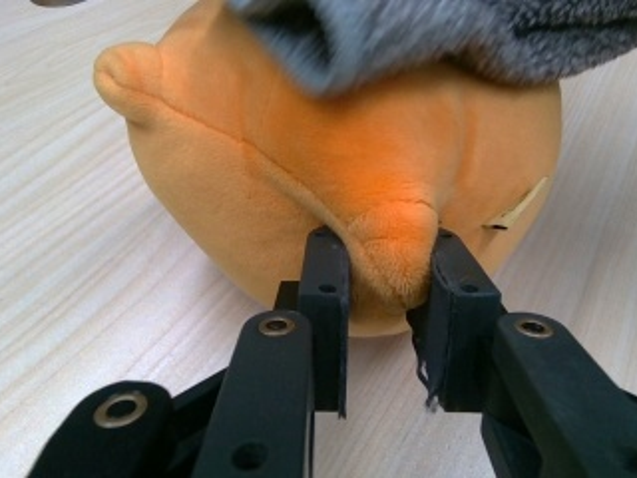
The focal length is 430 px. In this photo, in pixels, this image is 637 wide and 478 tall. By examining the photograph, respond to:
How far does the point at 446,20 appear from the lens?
96 millimetres

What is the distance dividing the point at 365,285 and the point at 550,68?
8.0 centimetres

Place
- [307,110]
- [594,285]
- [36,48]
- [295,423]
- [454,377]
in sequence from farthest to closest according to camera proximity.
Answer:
[36,48] → [594,285] → [307,110] → [454,377] → [295,423]

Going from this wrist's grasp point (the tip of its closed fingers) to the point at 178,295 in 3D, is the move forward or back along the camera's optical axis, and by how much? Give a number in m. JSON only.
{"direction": "forward", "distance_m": 0.059}

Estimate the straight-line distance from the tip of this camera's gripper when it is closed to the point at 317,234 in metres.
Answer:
0.026

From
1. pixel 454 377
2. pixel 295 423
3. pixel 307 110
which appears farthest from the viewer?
pixel 307 110

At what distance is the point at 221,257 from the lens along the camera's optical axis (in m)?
0.121

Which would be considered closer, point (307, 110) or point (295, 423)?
point (295, 423)

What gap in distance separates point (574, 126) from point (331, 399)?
0.227 metres

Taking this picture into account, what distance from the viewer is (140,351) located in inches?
6.22

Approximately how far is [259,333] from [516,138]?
0.093 m

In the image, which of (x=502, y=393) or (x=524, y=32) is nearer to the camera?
(x=502, y=393)

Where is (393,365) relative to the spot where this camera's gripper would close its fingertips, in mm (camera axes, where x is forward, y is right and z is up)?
(39, 11, -37)

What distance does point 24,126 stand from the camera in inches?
9.48

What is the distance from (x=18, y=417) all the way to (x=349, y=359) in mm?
110

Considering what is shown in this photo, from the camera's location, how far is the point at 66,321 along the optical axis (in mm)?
166

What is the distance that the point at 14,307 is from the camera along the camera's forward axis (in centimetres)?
17.1

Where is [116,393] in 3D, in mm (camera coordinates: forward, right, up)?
(62, -28, -22)

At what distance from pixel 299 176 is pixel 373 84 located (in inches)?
1.16

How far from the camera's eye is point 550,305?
0.538ft

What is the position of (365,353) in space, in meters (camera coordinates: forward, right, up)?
(0.155, 0.017, -0.041)

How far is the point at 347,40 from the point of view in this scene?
9.3 centimetres

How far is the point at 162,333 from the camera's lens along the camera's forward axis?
0.162 metres

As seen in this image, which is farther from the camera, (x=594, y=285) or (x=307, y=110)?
(x=594, y=285)

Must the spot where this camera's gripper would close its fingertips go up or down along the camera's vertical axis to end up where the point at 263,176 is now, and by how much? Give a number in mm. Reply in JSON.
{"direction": "up", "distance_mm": 22}

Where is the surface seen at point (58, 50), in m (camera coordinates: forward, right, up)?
(0.290, -0.169, 0.123)

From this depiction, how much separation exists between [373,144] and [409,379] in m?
0.087
